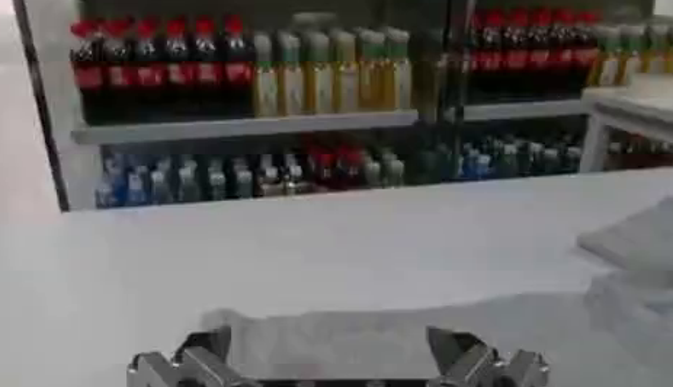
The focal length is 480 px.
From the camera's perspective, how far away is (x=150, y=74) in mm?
1152

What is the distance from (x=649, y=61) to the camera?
4.817 ft

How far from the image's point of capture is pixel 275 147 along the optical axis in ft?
4.91

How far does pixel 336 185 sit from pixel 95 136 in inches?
25.04

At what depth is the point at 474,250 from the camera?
1.382 ft

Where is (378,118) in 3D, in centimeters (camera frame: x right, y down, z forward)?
(10.9, -19.7, 129.8)

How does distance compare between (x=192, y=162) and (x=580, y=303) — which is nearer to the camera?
(x=580, y=303)

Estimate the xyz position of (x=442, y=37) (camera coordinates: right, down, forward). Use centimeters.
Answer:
(25.0, -37.0, 118.1)

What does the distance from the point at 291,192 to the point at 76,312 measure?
999 millimetres

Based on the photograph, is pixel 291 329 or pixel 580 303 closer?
pixel 291 329

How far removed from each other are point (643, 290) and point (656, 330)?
0.165 feet

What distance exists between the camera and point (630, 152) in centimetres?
153.6

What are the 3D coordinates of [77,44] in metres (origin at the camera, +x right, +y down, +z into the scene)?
(-0.626, -0.360, 1.131)

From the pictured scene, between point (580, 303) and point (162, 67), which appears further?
point (162, 67)

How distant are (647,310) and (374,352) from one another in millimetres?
198

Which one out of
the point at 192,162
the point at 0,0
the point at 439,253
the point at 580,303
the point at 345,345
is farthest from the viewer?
the point at 0,0

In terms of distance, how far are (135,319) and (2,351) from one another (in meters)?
0.08

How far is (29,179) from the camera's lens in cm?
175.8

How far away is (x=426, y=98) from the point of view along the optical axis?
1287 mm

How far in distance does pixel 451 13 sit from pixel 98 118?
0.90 meters

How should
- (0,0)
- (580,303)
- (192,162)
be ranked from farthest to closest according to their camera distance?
(0,0)
(192,162)
(580,303)

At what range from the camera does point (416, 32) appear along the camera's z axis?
1.31m

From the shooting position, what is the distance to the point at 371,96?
1314 millimetres
